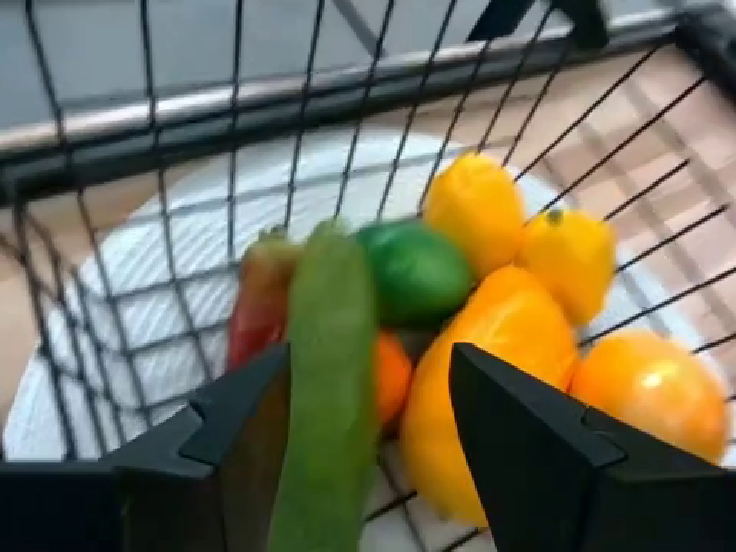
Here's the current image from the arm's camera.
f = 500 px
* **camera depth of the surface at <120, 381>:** 200mm.
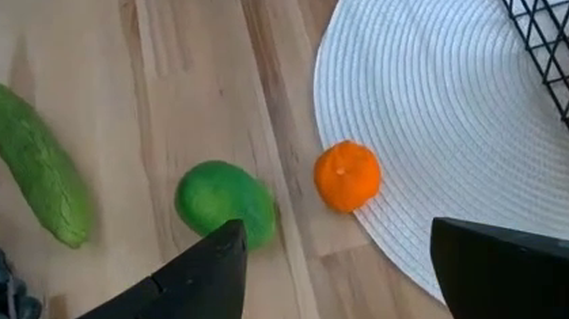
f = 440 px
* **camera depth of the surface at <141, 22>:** 373mm.
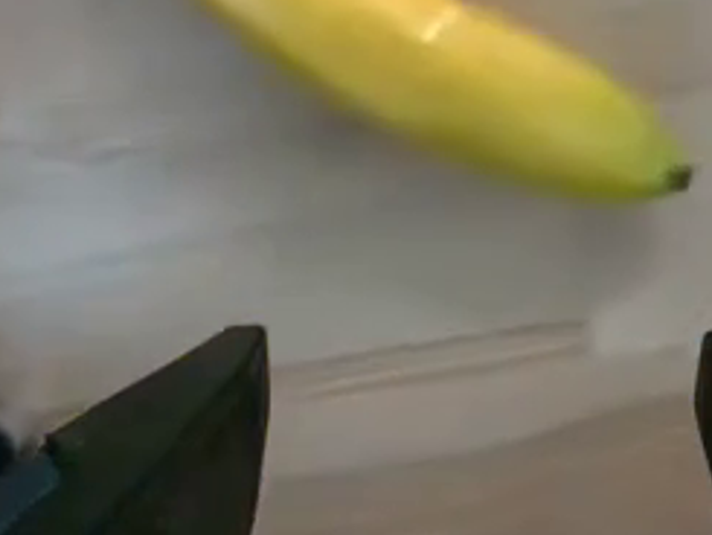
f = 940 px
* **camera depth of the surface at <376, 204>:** 240mm.
